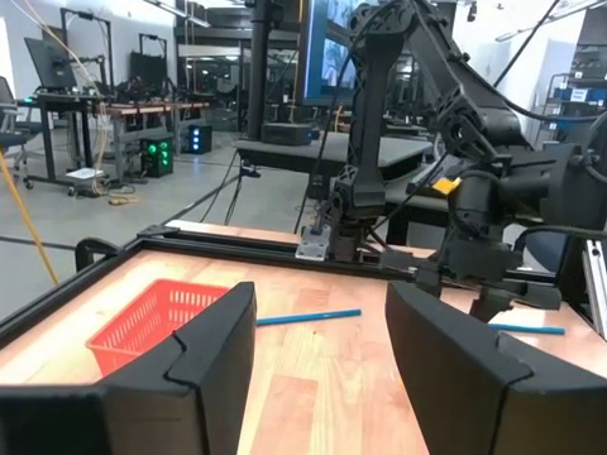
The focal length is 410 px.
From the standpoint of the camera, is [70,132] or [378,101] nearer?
[378,101]

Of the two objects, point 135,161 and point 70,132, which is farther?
point 135,161

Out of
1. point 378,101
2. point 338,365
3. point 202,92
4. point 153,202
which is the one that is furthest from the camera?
point 202,92

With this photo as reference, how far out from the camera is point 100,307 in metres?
0.536

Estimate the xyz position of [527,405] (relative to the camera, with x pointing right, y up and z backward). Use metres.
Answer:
(0.030, -0.024, -0.055)

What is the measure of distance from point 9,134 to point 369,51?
5081 millimetres

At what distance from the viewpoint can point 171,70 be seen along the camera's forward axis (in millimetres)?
5366

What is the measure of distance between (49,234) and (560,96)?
590.2 cm

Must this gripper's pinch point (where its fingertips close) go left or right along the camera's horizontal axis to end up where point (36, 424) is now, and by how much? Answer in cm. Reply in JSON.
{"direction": "left", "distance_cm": 2.9}

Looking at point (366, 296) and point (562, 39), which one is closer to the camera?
point (366, 296)

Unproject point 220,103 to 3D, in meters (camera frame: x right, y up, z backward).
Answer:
(-1.147, 1.720, -5.613)

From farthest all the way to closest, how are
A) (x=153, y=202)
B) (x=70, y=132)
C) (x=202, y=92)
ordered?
(x=202, y=92)
(x=70, y=132)
(x=153, y=202)

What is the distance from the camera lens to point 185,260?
2.304ft

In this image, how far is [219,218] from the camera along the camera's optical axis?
11.434ft

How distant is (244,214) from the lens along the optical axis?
332.6cm

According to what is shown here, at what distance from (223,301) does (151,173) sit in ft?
16.990

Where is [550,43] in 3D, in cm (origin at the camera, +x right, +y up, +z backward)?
(306.5, 228.5, -516.5)

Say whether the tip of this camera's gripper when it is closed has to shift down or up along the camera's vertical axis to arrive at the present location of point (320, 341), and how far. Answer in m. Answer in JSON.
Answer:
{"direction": "down", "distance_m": 0.121}

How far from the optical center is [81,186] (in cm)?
396.2

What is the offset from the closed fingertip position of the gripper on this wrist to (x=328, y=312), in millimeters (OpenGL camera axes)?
(28, -98, -456)

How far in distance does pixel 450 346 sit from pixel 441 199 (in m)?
0.945

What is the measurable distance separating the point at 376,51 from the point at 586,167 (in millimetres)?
323

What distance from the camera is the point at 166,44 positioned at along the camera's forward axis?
5189 millimetres

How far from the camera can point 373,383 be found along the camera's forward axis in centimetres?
43.6

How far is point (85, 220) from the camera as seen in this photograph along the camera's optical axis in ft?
10.818

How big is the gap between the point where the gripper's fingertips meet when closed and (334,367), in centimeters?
37.4

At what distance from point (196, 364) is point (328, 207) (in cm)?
65.5
